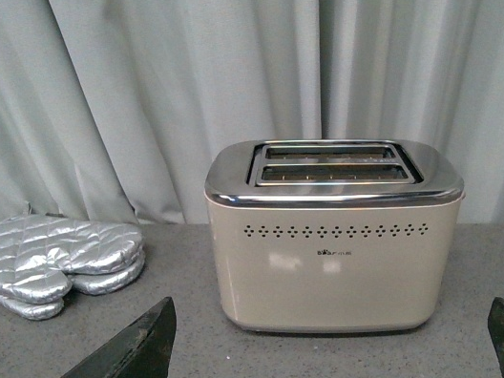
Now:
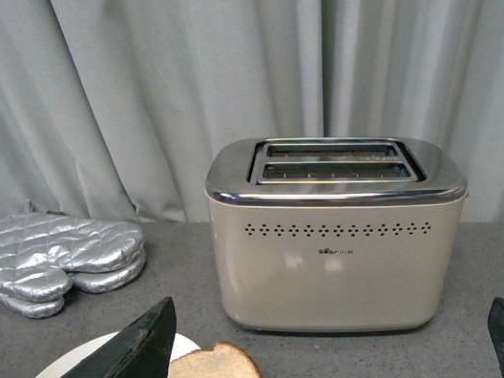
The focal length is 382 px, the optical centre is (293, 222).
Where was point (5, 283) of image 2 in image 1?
[4, 286]
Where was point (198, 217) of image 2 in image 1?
[197, 219]
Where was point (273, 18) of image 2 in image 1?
[271, 21]
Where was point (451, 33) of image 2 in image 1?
[447, 36]
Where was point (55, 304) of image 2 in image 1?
[55, 305]
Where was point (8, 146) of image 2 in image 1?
[7, 149]
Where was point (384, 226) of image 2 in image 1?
[381, 227]
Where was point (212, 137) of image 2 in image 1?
[211, 140]
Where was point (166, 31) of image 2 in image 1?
[165, 35]
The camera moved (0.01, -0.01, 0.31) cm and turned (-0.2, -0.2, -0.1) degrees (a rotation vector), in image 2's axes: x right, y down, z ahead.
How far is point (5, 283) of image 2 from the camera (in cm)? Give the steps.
In image 1: (4, 286)
Lens distortion: small
Without the rotation = (4, 286) rotated by (0.2, 0.2, 0.1) degrees = (6, 284)
Parallax in x = 6 - 5 = 1 px, too small to triangulate
Estimated depth ~ 45.8 cm
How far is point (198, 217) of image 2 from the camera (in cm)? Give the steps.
In image 1: (197, 219)
Lens distortion: small
Without the rotation = (197, 219) rotated by (0.2, 0.2, 0.1) degrees = (198, 218)
Parallax in y = 218 - 217 = 1 px, too small to triangulate
Estimated depth ~ 64.5 cm
